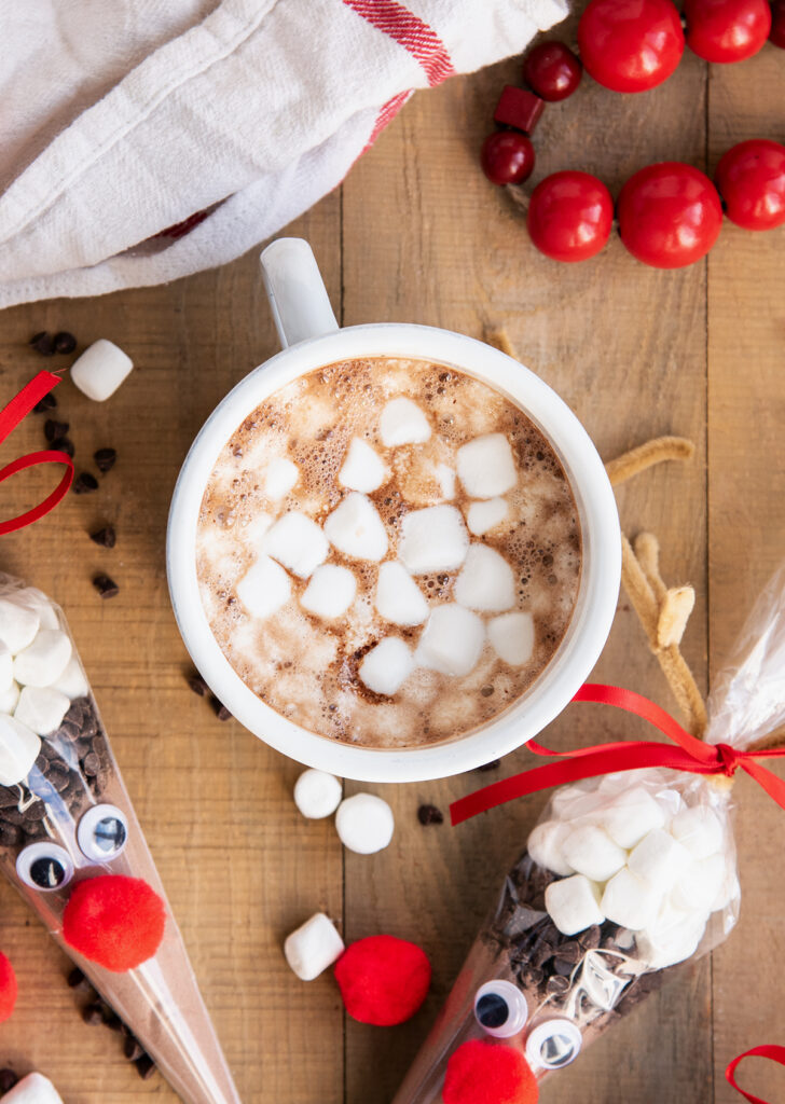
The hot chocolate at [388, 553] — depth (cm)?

33.2

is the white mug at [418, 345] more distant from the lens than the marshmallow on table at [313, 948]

No

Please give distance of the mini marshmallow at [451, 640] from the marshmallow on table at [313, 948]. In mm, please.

87

